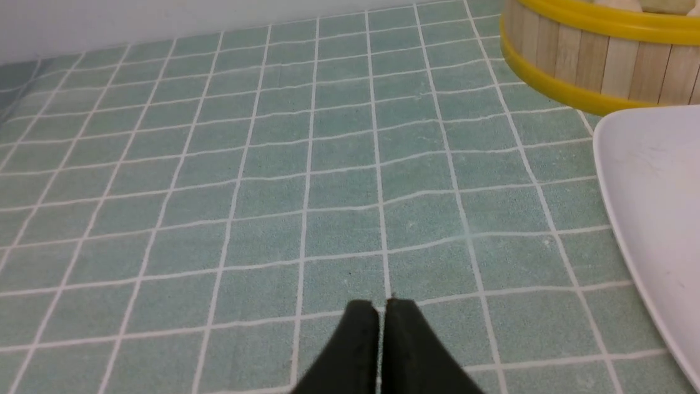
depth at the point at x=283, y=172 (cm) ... 39.3
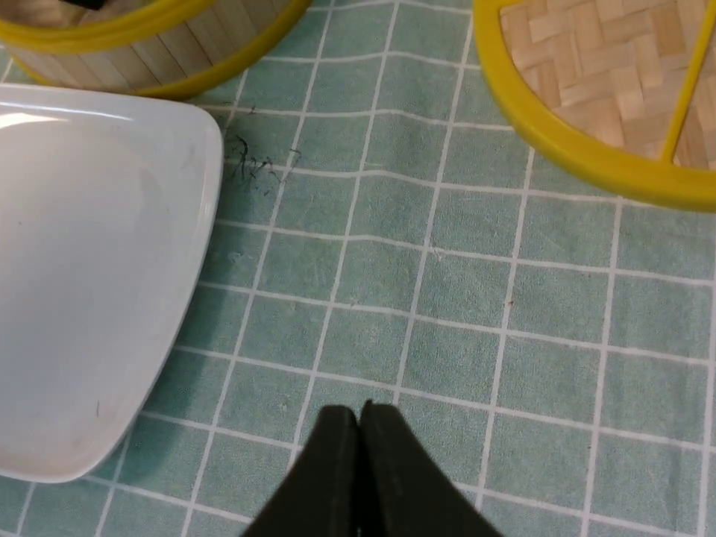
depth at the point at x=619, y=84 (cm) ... 36.4
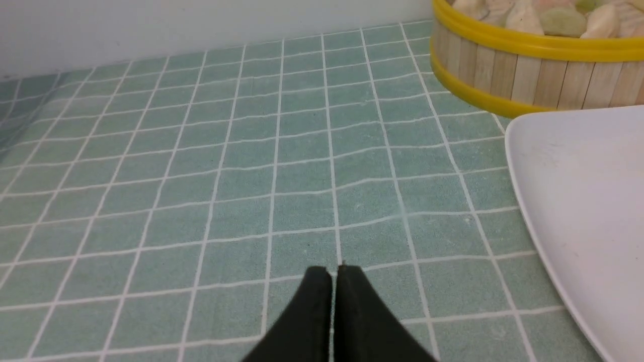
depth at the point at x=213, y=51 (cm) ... 57.7
